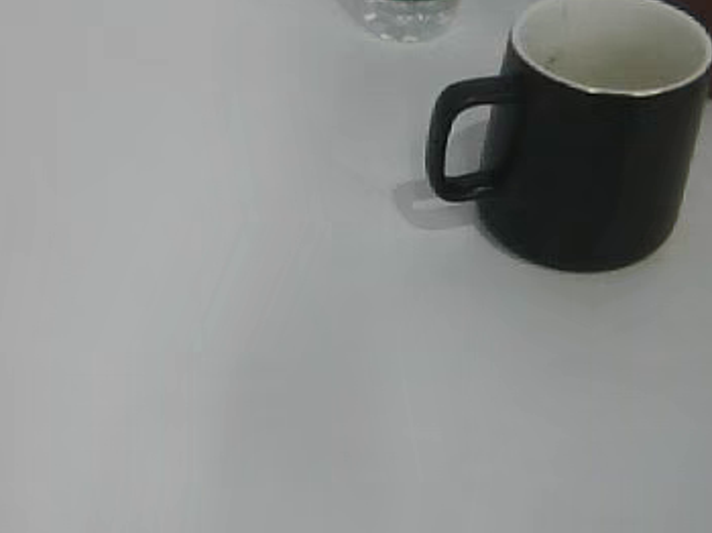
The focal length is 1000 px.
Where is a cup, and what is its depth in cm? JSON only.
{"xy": [597, 98], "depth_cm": 38.3}
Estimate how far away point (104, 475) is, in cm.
36.4
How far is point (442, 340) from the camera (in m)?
0.412
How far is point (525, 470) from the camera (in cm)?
36.7
